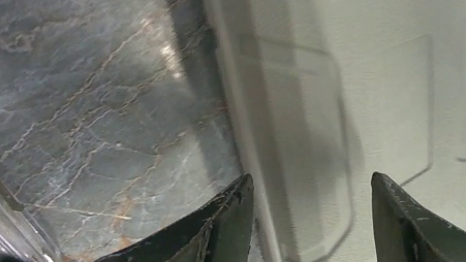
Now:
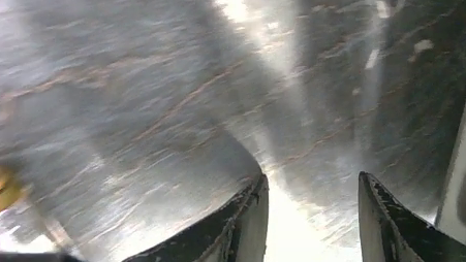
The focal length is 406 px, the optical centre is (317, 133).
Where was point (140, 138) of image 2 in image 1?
[74, 98]
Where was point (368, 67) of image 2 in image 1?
hidden
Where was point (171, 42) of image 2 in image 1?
[84, 6]
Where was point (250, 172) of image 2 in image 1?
[186, 126]
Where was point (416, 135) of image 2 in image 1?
hidden
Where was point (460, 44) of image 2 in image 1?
out of view
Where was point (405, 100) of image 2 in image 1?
hidden
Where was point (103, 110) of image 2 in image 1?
[35, 73]
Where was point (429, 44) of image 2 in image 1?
out of view
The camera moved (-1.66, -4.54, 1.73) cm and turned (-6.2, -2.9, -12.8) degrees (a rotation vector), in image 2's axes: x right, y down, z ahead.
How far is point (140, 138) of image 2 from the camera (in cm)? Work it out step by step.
Match in image 1: (74, 98)
Lens distortion: small
Without the rotation = (74, 98) rotated by (6.2, 2.9, 12.8) degrees = (114, 4)
Disparity in y = 4 - 138 = -134 px
Pixels from centre = 4 - 133 = -129 px
Depth = (focal length * move down - pixels from centre * move ahead) / disparity = (406 * (-4.54) - (-129) * 1.73) / (-134) = (-1843.24 - (-223.17)) / (-134) = -1620.07 / (-134) = 12.1 cm
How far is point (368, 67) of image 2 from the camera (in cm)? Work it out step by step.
Match in image 1: hidden, so can't triangulate
Estimated depth: about 14.7 cm
